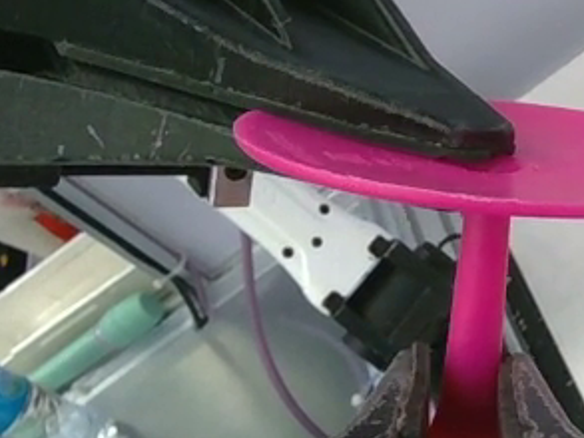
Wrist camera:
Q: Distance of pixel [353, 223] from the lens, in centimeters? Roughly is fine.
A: ~56 centimeters.
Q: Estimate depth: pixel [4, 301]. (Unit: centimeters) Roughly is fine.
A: ~107 centimeters.
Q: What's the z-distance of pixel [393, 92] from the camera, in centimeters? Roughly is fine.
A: ~13 centimeters.
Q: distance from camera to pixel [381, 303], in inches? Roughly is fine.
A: ~22 inches.
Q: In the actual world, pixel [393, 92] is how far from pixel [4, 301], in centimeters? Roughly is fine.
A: ~100 centimeters.
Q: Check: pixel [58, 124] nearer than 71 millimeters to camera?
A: No.
